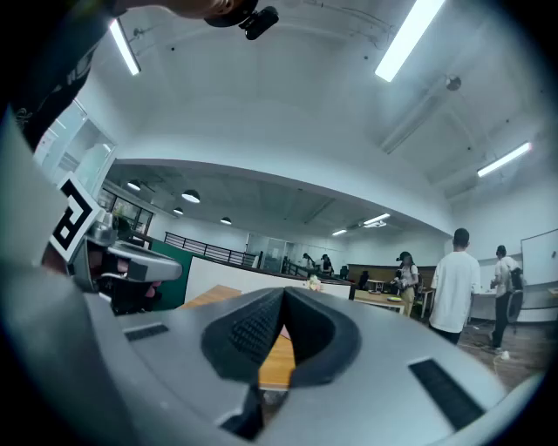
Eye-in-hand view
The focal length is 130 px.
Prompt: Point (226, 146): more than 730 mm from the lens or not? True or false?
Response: True

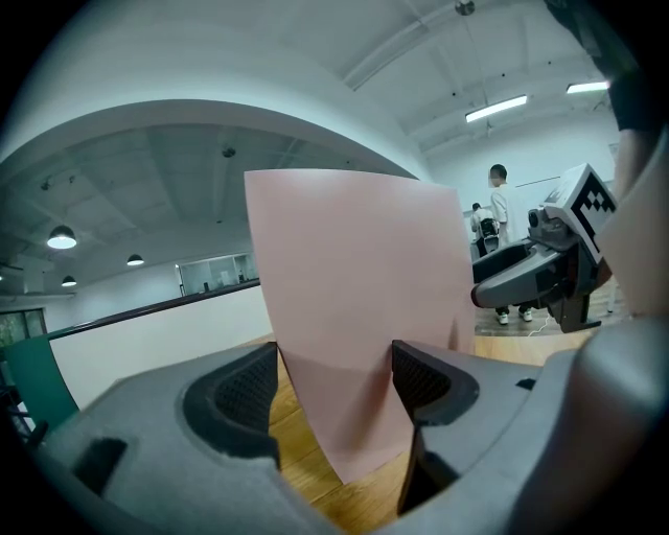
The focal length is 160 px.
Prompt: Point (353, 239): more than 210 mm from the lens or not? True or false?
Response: False

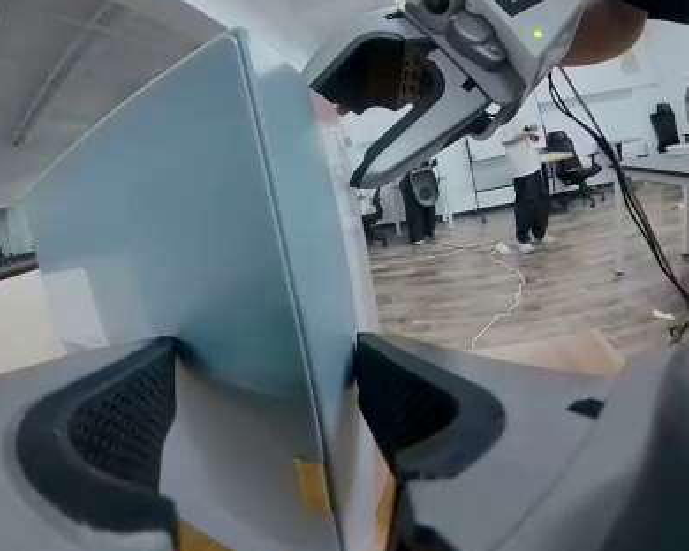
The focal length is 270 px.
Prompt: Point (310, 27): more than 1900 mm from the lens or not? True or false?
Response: True

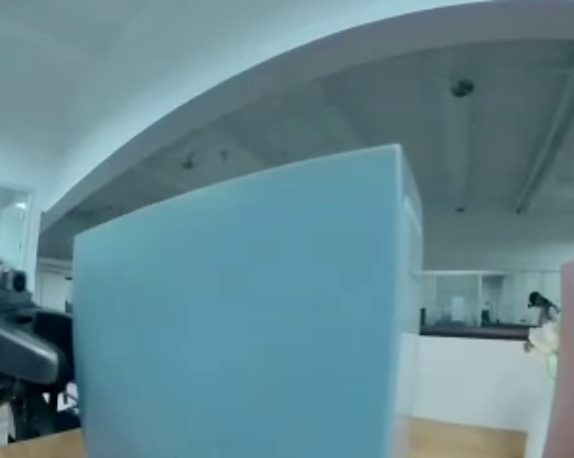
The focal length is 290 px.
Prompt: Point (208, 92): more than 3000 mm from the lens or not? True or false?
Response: False

